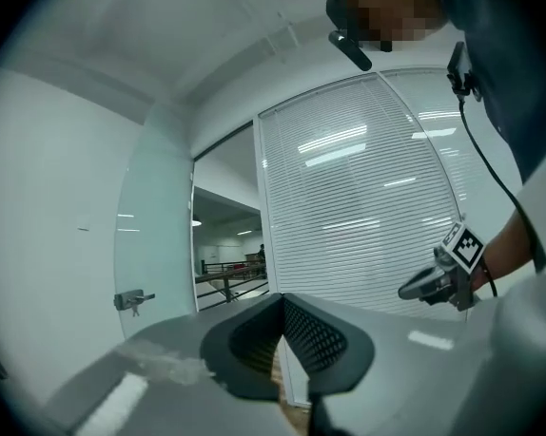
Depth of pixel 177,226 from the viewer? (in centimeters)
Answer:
Approx. 118.4 centimeters
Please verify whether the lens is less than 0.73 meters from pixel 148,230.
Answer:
No
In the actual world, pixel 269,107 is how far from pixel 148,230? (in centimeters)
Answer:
Approx. 142.8 centimeters
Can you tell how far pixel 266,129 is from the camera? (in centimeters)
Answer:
Approx. 106.5 centimeters
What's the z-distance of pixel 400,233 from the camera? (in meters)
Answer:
Approx. 0.582 meters
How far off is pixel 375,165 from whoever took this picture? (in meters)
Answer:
Approx. 0.682 meters
